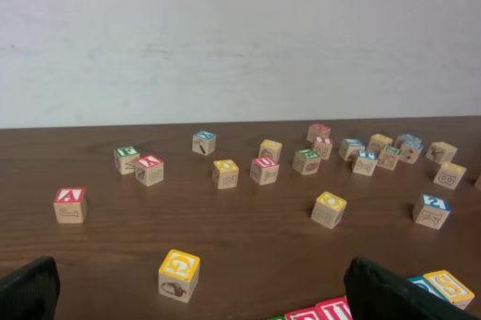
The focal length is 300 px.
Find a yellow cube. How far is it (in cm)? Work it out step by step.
Location: (180, 275)
Opposite edges: (171, 297), (185, 253)
Span in pixels = sqrt((185 - 171)**2 + (297 - 253)**2) = 46 px
True span ~ 4.1 cm
Distance from the camera = focal length * true span / span in pixels = 300 * 4.1 / 46 = 26.7 cm
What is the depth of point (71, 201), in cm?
33.8
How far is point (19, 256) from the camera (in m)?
0.305
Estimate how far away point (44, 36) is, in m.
0.502
